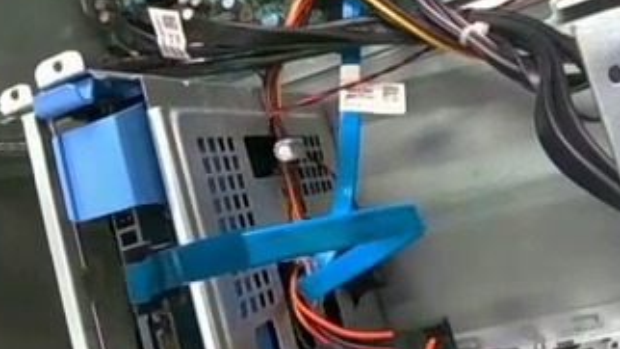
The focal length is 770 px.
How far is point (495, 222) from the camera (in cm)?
33.0
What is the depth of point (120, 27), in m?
0.321
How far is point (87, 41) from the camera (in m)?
0.360
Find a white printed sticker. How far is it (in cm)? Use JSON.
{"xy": [364, 97], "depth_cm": 28.7}
